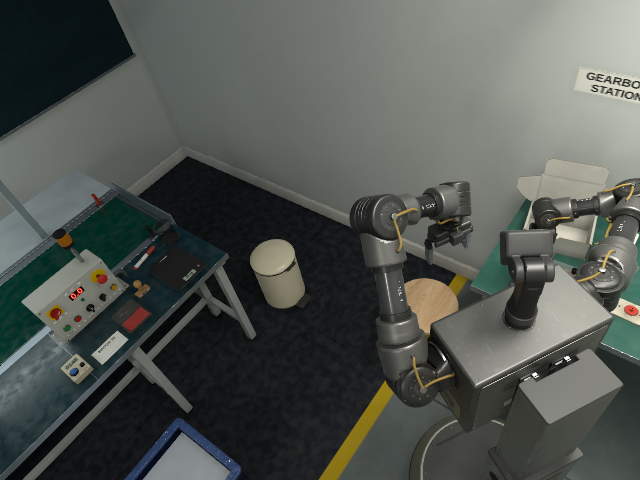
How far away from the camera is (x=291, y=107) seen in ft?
8.815

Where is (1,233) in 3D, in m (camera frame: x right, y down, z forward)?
(-1.616, -0.033, 2.419)

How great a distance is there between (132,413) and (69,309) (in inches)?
36.43

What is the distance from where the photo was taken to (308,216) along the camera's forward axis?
3267 mm

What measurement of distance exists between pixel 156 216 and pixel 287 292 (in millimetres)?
809

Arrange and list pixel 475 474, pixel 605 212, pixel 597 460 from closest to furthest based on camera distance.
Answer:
pixel 605 212 → pixel 475 474 → pixel 597 460

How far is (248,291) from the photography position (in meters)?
2.922

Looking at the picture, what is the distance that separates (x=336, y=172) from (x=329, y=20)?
0.935m

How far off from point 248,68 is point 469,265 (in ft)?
5.459

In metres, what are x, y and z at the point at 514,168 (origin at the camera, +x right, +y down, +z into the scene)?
(0.830, -0.305, 2.034)

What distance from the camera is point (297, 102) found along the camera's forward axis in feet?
8.610

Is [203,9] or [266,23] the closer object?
[266,23]

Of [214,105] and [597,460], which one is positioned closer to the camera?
[597,460]

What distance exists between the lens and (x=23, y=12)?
2.643 m

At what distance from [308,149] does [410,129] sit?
78.9 cm

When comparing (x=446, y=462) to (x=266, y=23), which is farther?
(x=266, y=23)

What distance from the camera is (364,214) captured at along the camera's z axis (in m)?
1.009

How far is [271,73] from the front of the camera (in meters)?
2.592

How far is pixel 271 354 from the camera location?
2612 millimetres

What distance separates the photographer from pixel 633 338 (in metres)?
1.560

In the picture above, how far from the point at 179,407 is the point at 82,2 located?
7.984 ft

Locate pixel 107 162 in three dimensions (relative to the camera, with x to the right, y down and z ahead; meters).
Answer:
(-1.519, -0.554, 3.408)

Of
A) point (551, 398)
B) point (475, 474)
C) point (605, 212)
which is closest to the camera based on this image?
point (551, 398)
